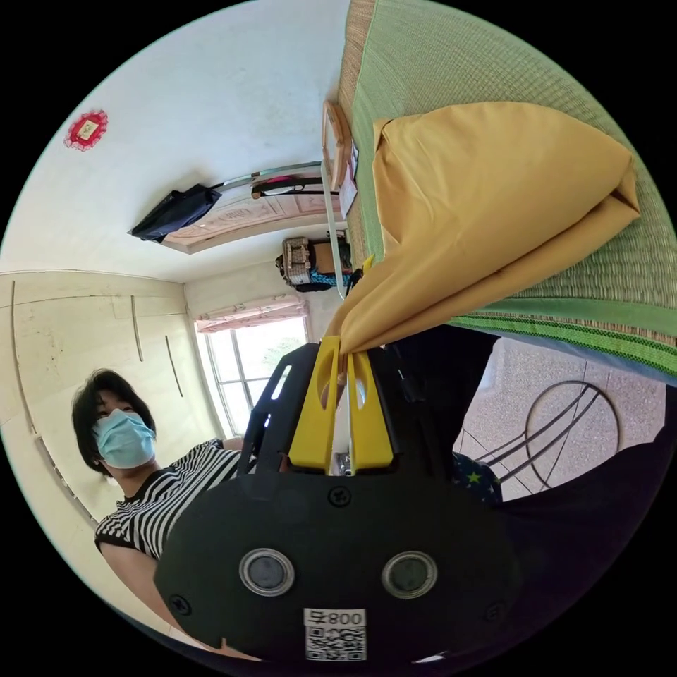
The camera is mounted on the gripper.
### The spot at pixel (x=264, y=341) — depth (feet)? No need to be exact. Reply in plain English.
Maybe 11 ft.

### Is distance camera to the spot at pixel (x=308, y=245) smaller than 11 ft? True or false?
True

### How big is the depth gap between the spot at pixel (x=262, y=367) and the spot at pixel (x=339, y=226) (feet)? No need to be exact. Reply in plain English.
Roughly 5 ft farther from the camera.

